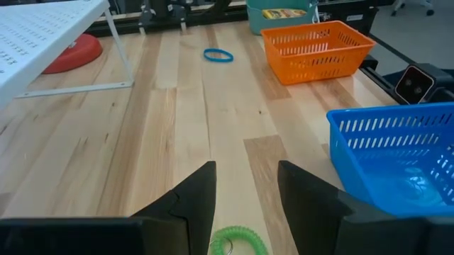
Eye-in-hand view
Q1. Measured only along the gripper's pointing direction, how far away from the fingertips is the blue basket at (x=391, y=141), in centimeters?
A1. 13.7

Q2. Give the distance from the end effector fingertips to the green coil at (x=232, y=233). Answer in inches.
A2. 4.6

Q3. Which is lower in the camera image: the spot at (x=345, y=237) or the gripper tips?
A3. The spot at (x=345, y=237)

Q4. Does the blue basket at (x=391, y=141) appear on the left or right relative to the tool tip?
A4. right

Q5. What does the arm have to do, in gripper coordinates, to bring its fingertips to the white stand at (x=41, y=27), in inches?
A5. 8.2 to the left; 3.0 up; 6.6 forward

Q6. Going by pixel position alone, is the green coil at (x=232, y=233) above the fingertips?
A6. No

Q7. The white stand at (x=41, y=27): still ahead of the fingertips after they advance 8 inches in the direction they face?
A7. No

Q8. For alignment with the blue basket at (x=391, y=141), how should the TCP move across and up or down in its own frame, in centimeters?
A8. 17.0 to the right; 4.3 down

